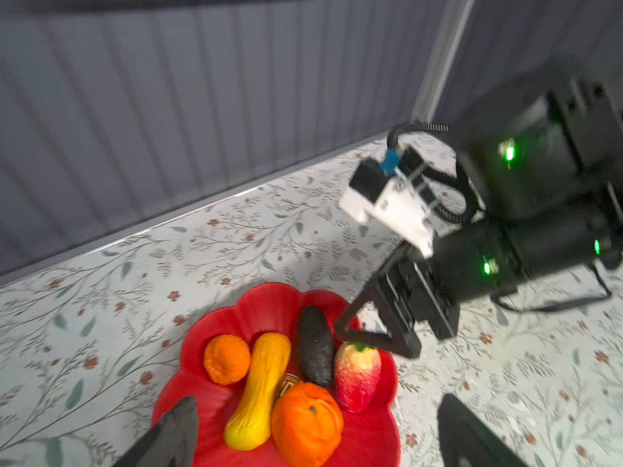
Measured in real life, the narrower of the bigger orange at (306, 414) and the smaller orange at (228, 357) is the smaller orange.
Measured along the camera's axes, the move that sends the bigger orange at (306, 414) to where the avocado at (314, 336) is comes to 0.3 inches to the right, 2.0 inches up and 2.6 inches forward.
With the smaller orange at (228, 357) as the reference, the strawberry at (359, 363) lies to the right in the picture.
